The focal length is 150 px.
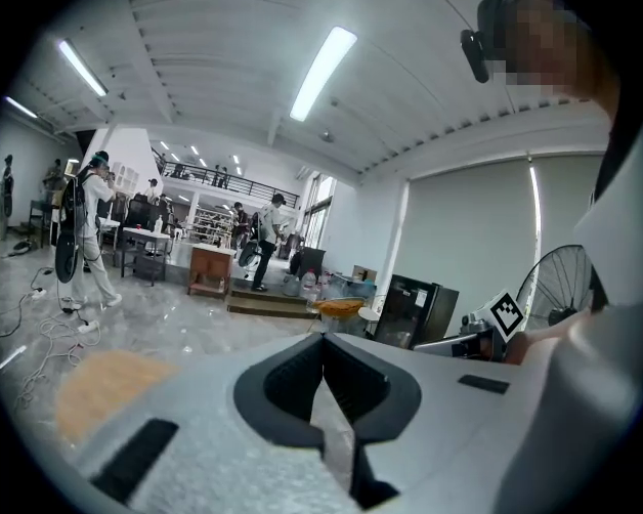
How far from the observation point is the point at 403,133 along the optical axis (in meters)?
1.625

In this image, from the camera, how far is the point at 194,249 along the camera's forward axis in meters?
1.851

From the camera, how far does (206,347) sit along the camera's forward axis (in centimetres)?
110.9

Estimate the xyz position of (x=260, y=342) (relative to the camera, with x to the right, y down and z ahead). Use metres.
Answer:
(-0.659, 0.933, 1.486)

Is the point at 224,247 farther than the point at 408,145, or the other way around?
the point at 224,247

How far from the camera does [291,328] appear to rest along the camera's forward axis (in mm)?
1977

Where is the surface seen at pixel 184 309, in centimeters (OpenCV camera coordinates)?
(-173.2, 67.6, 151.4)

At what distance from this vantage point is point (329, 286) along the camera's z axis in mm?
2400

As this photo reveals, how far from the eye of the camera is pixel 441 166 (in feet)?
5.252

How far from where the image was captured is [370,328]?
83.44 inches

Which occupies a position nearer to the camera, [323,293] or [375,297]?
[375,297]

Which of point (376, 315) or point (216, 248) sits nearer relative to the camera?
point (376, 315)

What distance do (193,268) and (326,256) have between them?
290.2 cm

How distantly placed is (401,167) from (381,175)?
0.543 metres

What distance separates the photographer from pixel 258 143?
2.176 m

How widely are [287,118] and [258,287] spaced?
108.28 inches

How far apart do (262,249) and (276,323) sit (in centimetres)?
117.0

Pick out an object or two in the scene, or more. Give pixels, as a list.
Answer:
- table (100, 384)
